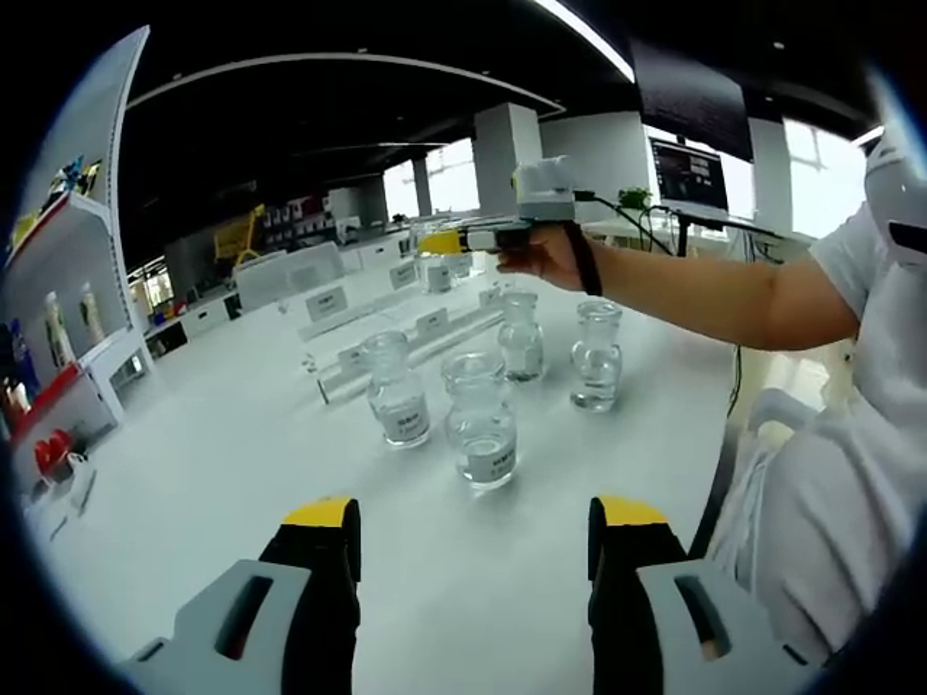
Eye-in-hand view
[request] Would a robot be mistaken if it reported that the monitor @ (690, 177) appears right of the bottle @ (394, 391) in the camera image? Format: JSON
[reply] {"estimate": "no"}
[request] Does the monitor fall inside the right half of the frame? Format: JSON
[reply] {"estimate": "yes"}
